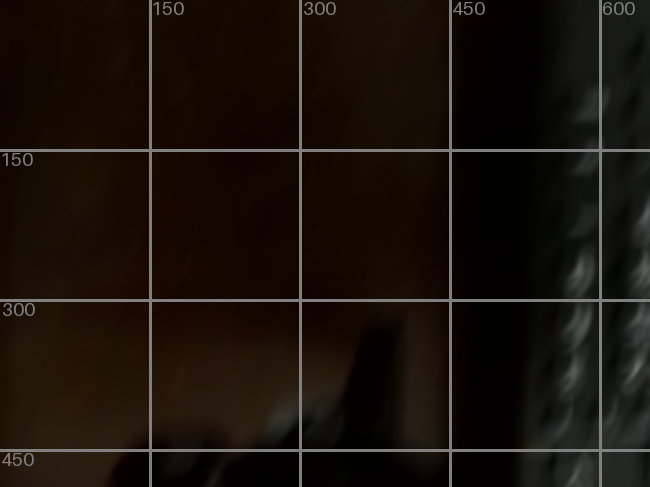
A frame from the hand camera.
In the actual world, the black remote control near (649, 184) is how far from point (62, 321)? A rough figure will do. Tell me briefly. Roughly 118 mm.
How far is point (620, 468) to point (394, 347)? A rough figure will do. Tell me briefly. Around 63 mm, point to point.
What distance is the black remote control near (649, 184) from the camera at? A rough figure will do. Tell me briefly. 153 mm.
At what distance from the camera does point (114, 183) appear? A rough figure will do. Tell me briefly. About 161 mm.
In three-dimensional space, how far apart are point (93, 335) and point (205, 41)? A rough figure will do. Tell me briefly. Looks like 61 mm.
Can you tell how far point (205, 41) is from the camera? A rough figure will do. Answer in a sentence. I'd estimate 158 mm.
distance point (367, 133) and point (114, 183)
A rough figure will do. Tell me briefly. 50 mm
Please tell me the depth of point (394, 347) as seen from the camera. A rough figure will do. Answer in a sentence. Its depth is about 144 mm.
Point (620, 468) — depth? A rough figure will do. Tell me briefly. Approximately 165 mm.
